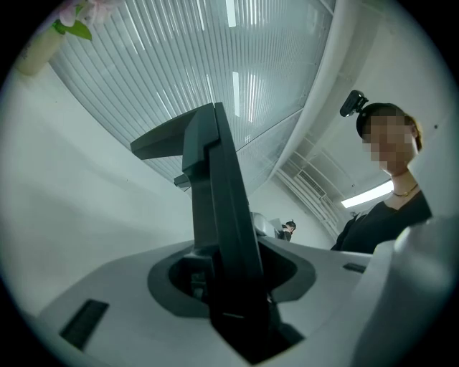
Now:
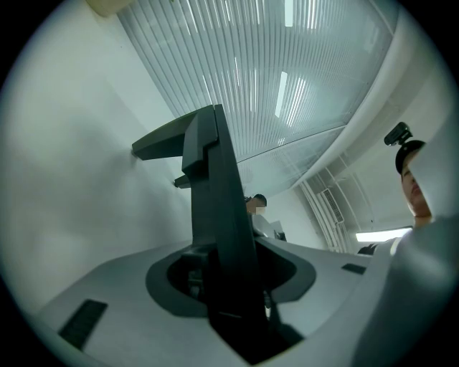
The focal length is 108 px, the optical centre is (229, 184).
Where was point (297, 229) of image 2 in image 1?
[285, 214]
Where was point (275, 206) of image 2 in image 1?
[259, 199]
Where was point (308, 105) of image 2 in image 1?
[265, 99]
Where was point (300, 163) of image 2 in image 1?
[270, 153]
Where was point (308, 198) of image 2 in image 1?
[288, 184]
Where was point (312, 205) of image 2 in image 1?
[293, 189]
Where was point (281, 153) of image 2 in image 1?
[250, 149]
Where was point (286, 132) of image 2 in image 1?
[250, 129]
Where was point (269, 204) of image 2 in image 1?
[253, 199]
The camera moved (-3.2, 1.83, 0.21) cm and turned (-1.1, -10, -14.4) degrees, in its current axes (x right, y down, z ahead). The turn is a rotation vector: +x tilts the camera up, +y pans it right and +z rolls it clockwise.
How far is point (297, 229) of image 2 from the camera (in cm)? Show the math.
Match in image 1: (285, 214)
Lens distortion: too large to triangulate
Estimated depth: about 240.4 cm
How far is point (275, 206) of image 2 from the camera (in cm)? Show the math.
Match in image 1: (259, 199)
Lens distortion: small
With the camera's turn undone = (259, 199) rotated by (1.1, 10, 14.4) degrees = (275, 208)
Shift in y = 208 - 206 = 2 px, too small to triangulate
Estimated depth: about 265.2 cm
